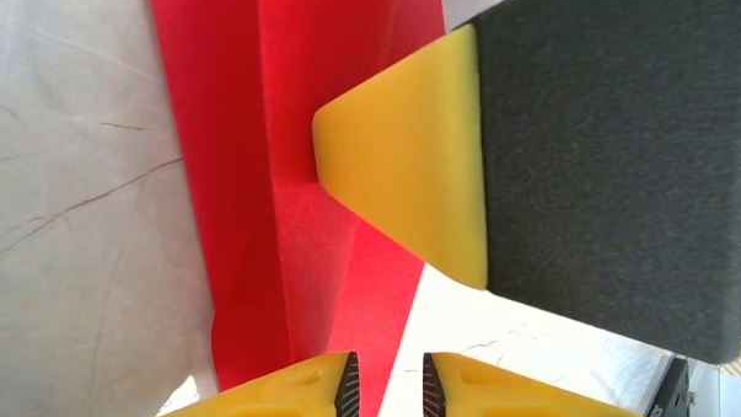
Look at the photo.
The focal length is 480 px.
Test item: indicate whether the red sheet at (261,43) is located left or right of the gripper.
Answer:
Left
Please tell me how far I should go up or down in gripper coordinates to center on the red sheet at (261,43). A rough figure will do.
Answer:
6cm up
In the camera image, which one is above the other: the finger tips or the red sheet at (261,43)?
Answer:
The red sheet at (261,43)
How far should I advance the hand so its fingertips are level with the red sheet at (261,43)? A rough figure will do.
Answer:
~3cm
